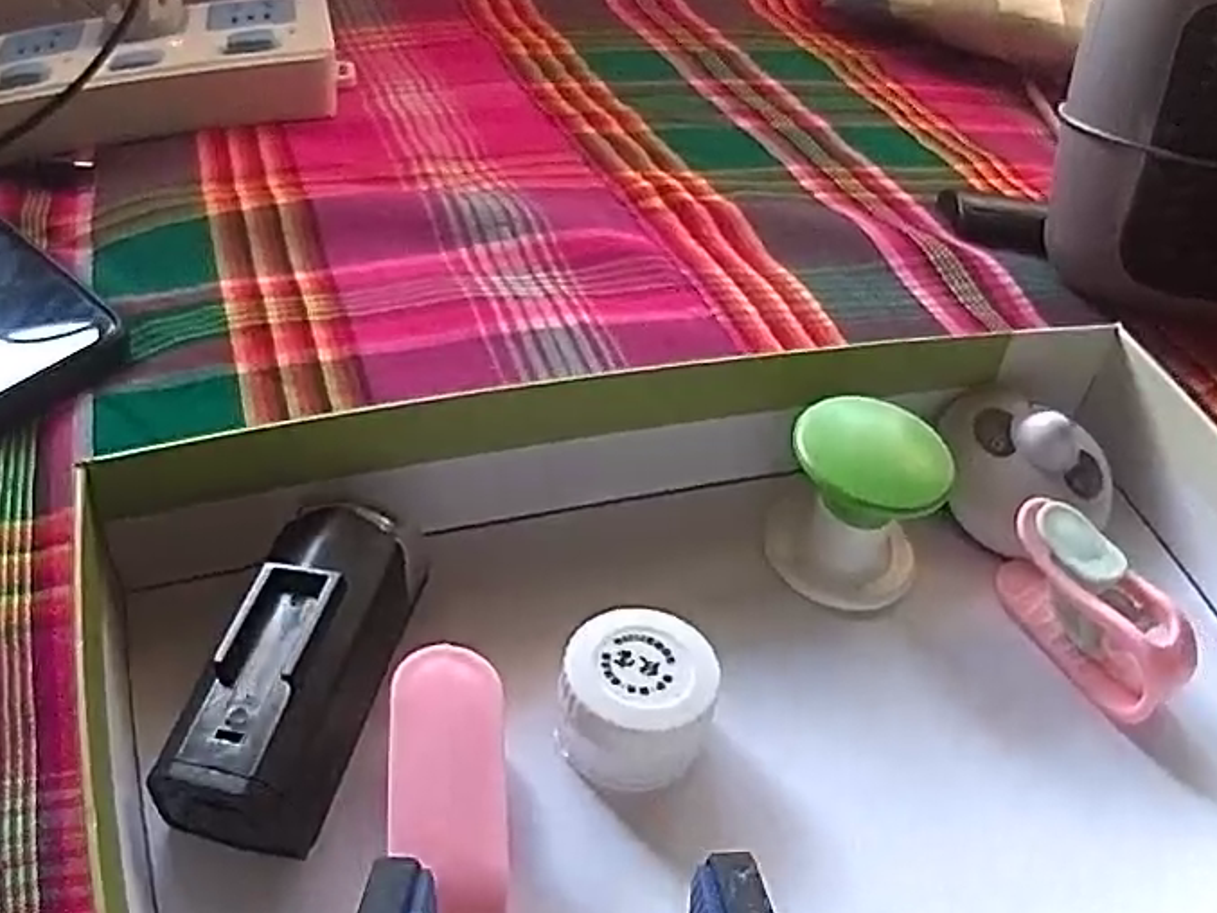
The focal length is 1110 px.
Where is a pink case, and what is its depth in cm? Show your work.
Location: (450, 798)
Edges: (386, 811), (508, 807)
Size in the image = sqrt((508 - 386)^2 + (811 - 807)^2) = 122 px
True size ≈ 1.8 cm
Distance = focal length * true size / size in the image = 1110 * 1.8 / 122 = 16.4 cm
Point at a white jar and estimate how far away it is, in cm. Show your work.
Location: (639, 694)
Edges: (639, 608), (639, 795)
Size in the image = 795 - 608 = 187 px
True size ≈ 3.2 cm
Distance = focal length * true size / size in the image = 1110 * 3.2 / 187 = 19.0 cm
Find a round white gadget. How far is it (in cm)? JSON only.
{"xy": [1025, 448], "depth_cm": 23.0}
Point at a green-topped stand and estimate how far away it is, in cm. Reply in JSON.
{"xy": [863, 460], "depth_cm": 20.7}
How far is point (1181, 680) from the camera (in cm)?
20.1
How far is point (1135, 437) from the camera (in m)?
0.247
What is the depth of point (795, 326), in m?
0.291
